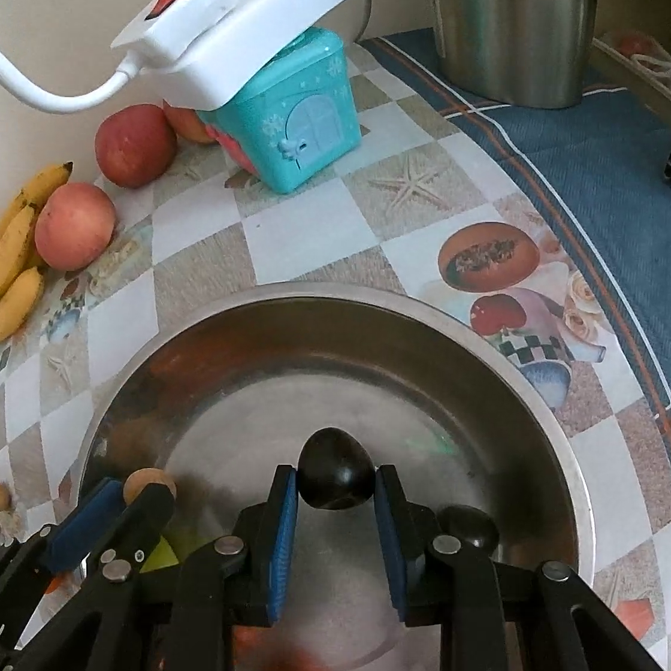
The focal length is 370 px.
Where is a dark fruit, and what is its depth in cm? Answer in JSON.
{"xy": [334, 468], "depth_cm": 11.3}
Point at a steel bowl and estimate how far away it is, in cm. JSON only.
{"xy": [221, 401], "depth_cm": 17.2}
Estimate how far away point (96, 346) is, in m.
0.210
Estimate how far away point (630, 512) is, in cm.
11.2
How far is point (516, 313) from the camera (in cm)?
14.8
